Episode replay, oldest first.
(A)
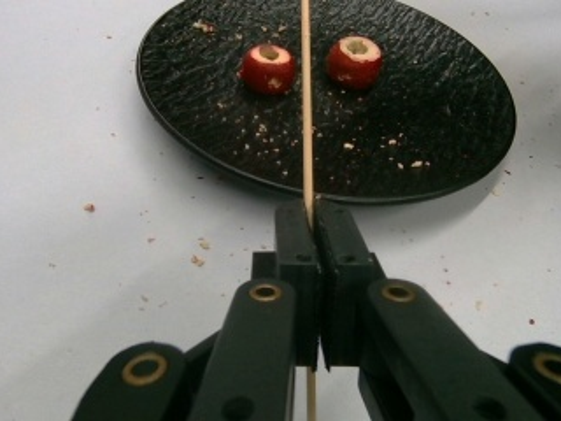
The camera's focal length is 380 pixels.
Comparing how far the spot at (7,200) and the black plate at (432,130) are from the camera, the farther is the black plate at (432,130).
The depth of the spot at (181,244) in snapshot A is six inches.
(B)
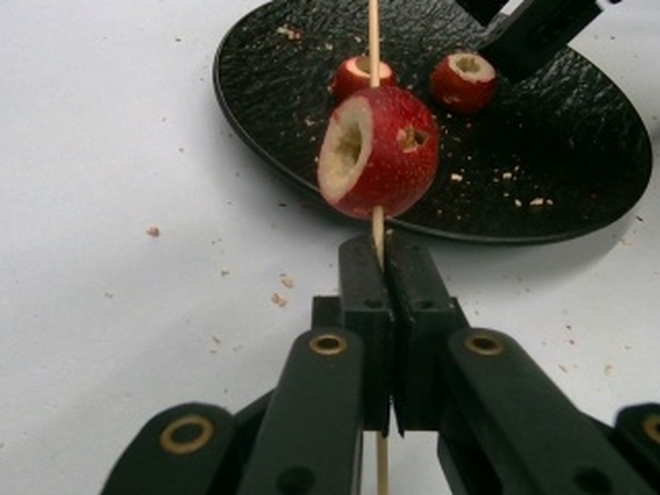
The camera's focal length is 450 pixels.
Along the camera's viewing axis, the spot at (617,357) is six inches out.
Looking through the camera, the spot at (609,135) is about eight inches away.
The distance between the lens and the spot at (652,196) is nine inches.
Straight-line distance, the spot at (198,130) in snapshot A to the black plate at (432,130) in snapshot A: five inches.
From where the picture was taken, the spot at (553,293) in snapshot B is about seven inches away.
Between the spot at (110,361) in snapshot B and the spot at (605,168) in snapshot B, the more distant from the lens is the spot at (605,168) in snapshot B.
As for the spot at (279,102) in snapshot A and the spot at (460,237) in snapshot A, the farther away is the spot at (279,102) in snapshot A.
